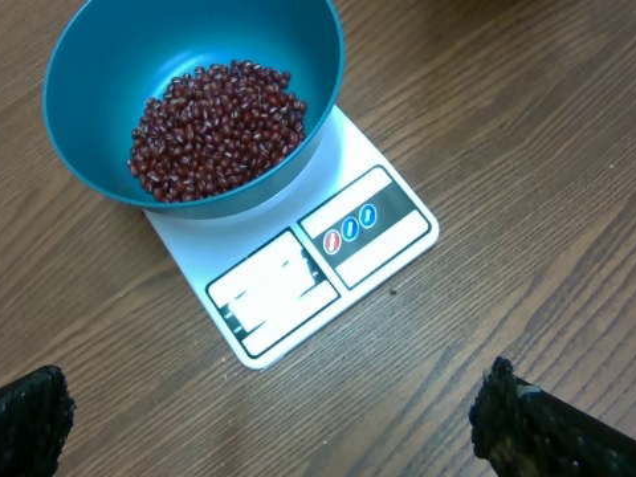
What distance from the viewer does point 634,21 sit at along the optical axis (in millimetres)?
336

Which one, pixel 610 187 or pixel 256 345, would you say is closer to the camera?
pixel 256 345

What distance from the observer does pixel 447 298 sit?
0.915 ft

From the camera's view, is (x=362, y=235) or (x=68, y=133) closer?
(x=68, y=133)

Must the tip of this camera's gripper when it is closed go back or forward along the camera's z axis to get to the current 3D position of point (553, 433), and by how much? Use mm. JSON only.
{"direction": "back", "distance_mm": 18}

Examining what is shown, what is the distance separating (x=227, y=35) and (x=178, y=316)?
0.196 metres

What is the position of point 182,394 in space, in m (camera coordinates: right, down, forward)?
(-0.087, 0.100, 0.267)

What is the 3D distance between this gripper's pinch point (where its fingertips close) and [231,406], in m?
0.189

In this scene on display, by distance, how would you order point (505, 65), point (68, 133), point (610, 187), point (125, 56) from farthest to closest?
point (505, 65) → point (610, 187) → point (125, 56) → point (68, 133)

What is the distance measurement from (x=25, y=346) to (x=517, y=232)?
1.123 ft

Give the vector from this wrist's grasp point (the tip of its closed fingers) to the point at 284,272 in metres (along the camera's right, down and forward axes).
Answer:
(-0.013, -0.013, 0.177)

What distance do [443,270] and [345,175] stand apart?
89 millimetres

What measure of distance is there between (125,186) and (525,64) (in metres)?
0.297

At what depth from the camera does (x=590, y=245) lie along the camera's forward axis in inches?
11.23

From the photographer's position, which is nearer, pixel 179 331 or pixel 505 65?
pixel 179 331

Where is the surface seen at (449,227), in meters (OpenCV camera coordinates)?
(0.087, -0.007, 0.294)

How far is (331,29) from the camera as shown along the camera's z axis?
23.2 centimetres

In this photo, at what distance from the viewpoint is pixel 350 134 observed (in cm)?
29.7

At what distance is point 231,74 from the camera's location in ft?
0.932

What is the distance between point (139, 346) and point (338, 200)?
0.164 meters

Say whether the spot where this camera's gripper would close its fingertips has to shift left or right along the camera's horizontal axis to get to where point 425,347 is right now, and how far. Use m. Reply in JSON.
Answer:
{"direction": "right", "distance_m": 0.075}

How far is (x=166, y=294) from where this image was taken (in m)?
0.289

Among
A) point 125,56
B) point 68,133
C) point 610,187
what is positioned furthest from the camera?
point 610,187

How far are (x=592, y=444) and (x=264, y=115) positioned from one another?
0.785 ft

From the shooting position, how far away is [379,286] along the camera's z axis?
0.283m

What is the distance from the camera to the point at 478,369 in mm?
265

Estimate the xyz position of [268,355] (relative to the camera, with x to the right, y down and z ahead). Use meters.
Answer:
(-0.030, 0.071, 0.259)
